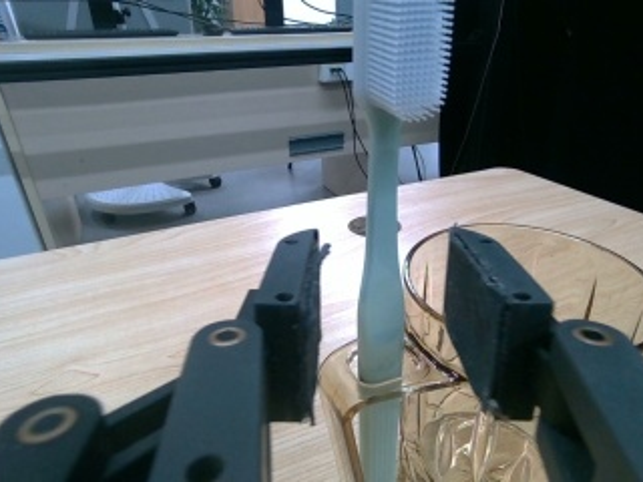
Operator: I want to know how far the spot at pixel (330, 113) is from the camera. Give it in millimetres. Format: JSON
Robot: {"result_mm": 1545}
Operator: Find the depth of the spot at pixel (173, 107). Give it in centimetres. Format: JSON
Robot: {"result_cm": 135.2}
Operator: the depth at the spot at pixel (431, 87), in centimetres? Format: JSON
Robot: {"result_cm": 9.1}
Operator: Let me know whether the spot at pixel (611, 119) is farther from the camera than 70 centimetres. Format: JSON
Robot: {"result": true}
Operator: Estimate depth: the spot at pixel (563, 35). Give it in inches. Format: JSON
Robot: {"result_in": 51.0}
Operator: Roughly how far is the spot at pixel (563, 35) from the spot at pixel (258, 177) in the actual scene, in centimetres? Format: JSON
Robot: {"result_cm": 160.0}
